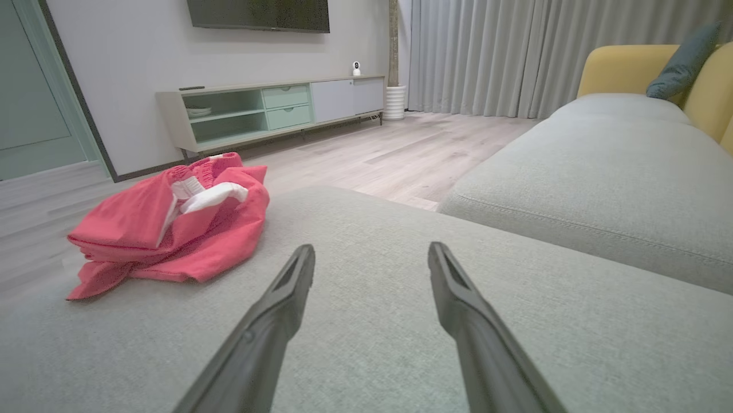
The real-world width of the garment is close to 11 centimeters.
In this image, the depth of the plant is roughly 331 centimeters.
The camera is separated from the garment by 28 centimeters.
